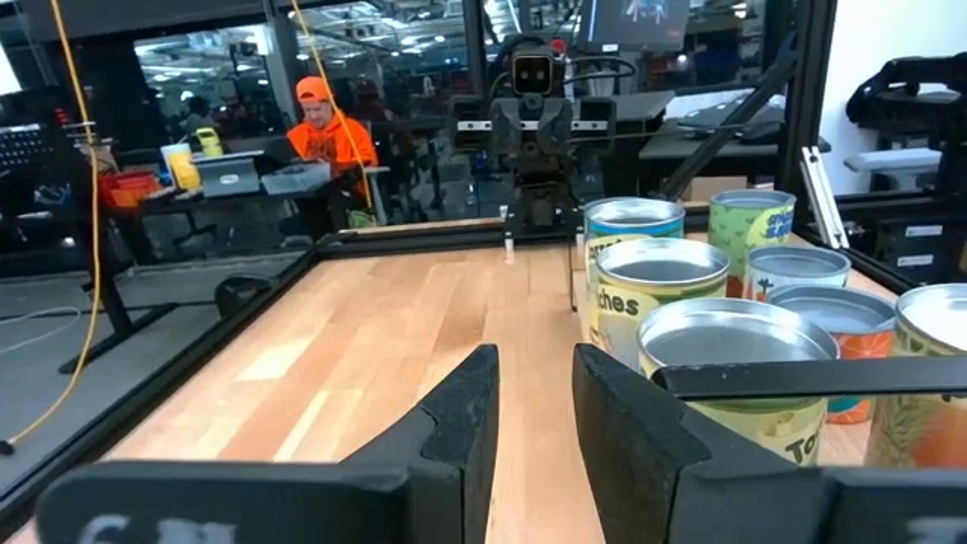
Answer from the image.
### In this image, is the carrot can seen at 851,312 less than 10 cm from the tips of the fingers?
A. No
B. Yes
A.

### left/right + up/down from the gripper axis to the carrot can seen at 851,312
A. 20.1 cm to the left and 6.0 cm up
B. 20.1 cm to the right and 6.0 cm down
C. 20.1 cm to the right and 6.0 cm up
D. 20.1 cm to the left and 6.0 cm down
B.

